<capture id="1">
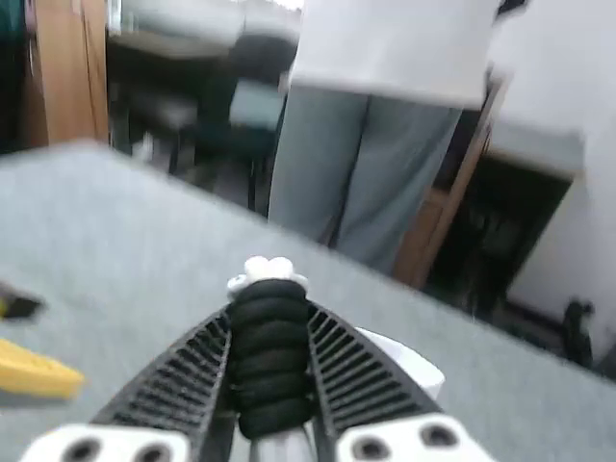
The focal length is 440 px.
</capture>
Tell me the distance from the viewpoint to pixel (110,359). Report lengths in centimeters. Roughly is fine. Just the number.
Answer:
40
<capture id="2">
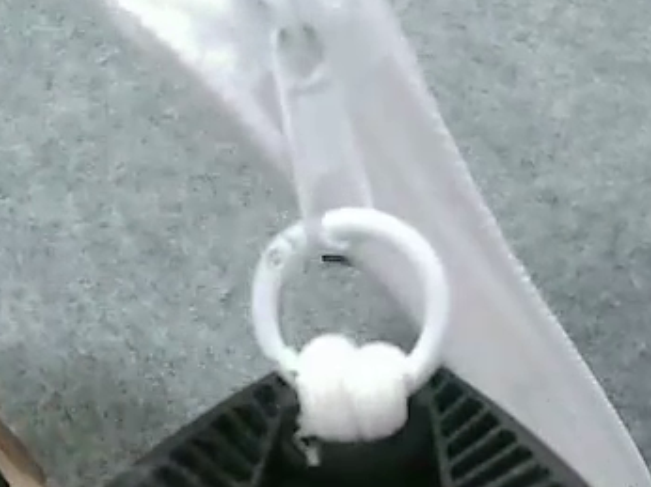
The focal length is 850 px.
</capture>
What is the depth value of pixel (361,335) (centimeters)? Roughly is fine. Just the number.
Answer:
30
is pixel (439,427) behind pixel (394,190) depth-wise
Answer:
Nope
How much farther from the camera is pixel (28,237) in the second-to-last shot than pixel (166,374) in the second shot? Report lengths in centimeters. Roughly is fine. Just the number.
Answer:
22
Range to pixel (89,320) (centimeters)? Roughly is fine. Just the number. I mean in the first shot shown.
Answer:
43
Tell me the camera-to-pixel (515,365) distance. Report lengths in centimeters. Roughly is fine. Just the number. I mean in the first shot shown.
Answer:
51
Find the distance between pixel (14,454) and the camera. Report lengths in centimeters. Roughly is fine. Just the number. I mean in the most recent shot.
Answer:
29
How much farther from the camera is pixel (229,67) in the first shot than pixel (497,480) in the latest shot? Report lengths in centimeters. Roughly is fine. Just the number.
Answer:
176
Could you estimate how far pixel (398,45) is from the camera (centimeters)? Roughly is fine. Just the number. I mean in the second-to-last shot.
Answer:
71
